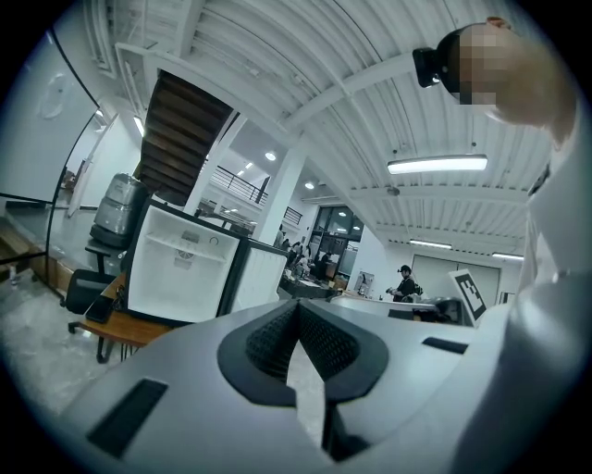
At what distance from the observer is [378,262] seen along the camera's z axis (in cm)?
402.0

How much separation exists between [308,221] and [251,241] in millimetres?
3858

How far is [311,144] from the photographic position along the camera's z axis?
1.928 m

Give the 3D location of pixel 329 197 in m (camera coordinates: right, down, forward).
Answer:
(1.005, -1.125, 4.140)

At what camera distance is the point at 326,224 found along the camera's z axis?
441.4cm

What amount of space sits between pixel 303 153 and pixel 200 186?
1.450 meters

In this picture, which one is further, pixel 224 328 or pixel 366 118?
pixel 366 118

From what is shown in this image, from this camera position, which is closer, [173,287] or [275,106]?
[173,287]

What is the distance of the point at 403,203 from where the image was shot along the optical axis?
2.435 meters

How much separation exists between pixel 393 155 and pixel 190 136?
10.170ft

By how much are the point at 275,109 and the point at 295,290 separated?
241.0 centimetres

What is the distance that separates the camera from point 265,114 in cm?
140.0

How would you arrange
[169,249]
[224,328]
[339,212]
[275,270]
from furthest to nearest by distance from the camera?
[339,212]
[275,270]
[169,249]
[224,328]

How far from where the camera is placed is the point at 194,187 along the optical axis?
4.200 ft

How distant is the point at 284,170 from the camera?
175.9cm

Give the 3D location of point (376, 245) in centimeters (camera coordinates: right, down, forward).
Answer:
(255.1, 37.2, 415.1)

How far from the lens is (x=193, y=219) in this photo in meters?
0.461
